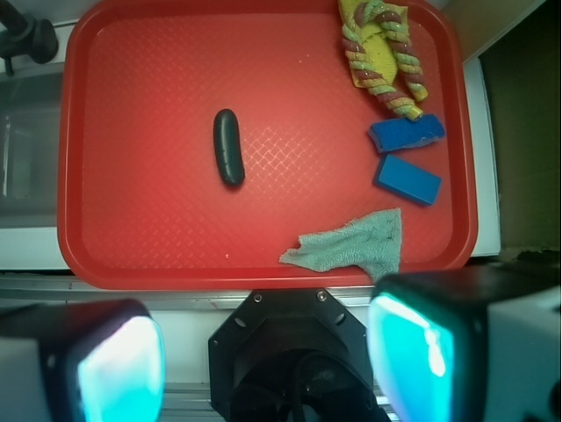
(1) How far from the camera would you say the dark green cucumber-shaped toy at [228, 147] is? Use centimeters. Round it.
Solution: approximately 26cm
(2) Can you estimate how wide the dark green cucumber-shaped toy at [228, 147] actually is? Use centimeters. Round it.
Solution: approximately 2cm
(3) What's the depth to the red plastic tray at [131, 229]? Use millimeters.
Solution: approximately 279mm
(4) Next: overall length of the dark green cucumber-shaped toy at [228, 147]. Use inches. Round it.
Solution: approximately 3in
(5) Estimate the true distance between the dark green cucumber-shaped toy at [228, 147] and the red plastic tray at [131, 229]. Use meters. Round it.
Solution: approximately 0.12m
